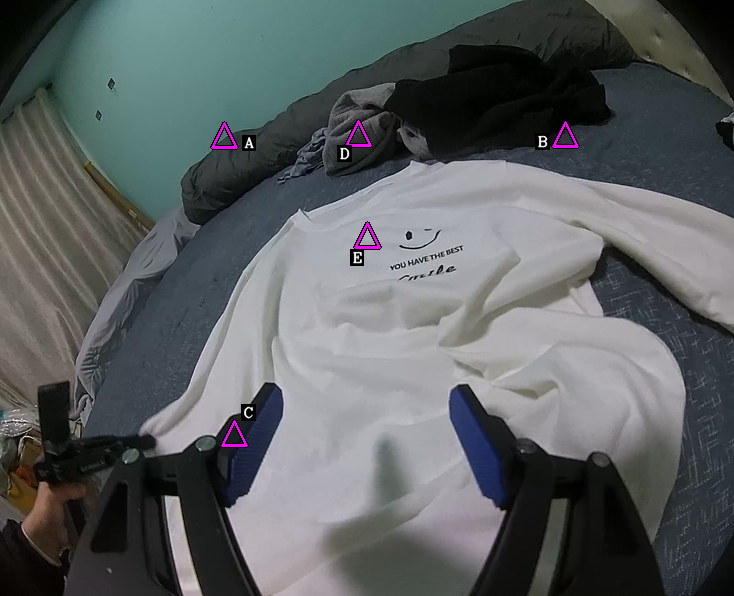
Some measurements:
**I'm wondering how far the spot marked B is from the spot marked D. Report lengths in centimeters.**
They're about 33.0cm apart.

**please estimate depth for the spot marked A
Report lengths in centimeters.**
Its depth is about 103.8cm.

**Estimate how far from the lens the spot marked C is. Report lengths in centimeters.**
Looks like 8.0cm.

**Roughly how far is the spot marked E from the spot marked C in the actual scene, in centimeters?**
I'd say 24.3cm.

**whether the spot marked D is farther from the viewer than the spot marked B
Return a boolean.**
true

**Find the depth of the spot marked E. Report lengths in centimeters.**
28.6cm.

